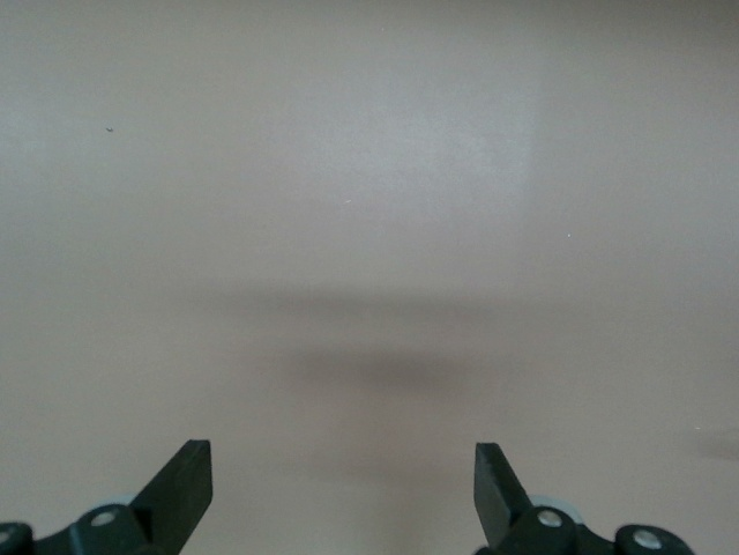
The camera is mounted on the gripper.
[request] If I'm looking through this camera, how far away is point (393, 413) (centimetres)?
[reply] approximately 59.5 cm
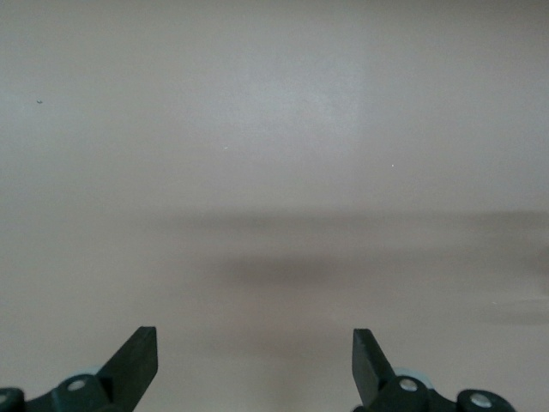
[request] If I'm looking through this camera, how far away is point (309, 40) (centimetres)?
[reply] approximately 51.1 cm
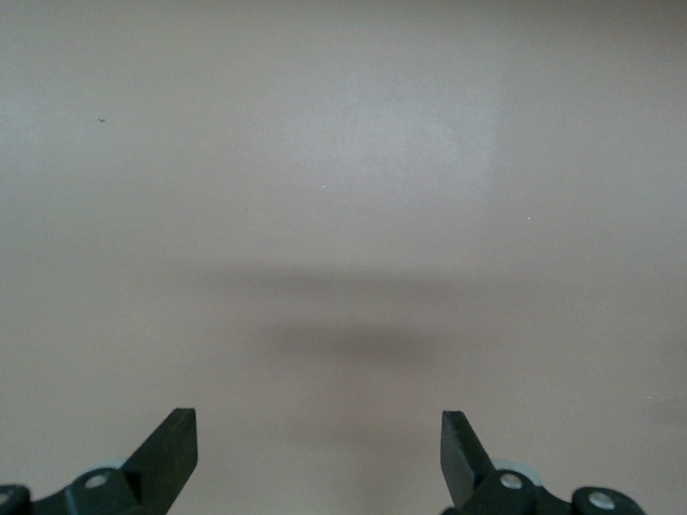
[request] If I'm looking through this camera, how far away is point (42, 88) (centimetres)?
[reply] approximately 54.8 cm
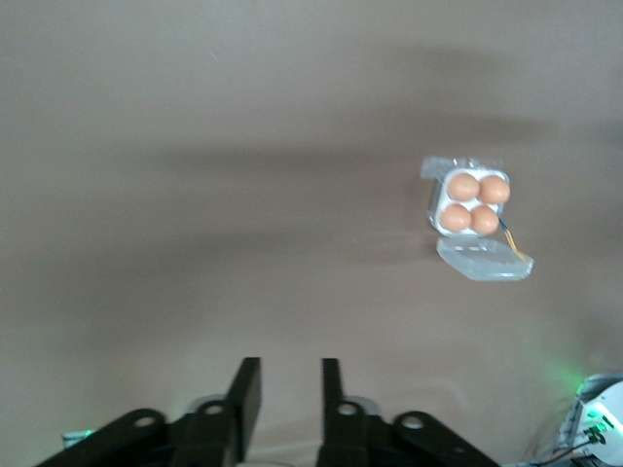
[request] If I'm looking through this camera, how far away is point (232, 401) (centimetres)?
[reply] approximately 12.5 cm
